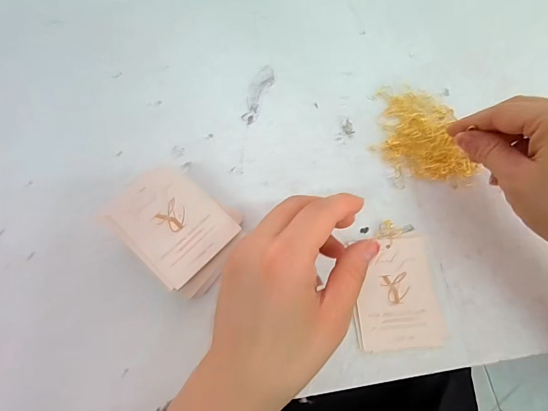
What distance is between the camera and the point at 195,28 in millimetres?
369

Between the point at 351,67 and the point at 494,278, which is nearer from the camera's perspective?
the point at 494,278

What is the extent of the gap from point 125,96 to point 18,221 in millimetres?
143

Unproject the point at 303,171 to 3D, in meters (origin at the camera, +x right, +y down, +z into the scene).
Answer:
(0.025, -0.030, 0.312)

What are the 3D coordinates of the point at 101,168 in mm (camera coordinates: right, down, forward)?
(-149, -32, 308)

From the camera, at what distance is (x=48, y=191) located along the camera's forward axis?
30.7 centimetres

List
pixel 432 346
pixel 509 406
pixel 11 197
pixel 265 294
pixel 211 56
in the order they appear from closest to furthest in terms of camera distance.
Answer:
pixel 265 294
pixel 432 346
pixel 11 197
pixel 211 56
pixel 509 406

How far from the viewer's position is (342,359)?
0.848ft

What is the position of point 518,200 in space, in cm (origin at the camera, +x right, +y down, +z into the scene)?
(14.6, -0.3, 21.1)

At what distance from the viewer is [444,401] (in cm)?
40.1

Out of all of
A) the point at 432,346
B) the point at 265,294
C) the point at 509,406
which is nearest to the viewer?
the point at 265,294

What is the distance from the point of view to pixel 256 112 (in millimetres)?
330

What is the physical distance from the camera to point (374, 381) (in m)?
0.256

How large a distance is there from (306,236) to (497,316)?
0.187 m

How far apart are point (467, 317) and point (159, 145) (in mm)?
288

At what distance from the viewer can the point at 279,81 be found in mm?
341

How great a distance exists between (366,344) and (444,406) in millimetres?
223

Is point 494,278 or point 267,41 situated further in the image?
point 267,41

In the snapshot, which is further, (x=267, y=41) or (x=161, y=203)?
(x=267, y=41)

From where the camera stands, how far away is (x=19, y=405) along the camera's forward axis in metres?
0.253

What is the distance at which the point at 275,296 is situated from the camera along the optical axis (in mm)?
169

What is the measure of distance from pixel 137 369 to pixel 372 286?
0.183m

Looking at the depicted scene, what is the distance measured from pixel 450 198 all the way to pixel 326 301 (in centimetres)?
17.3
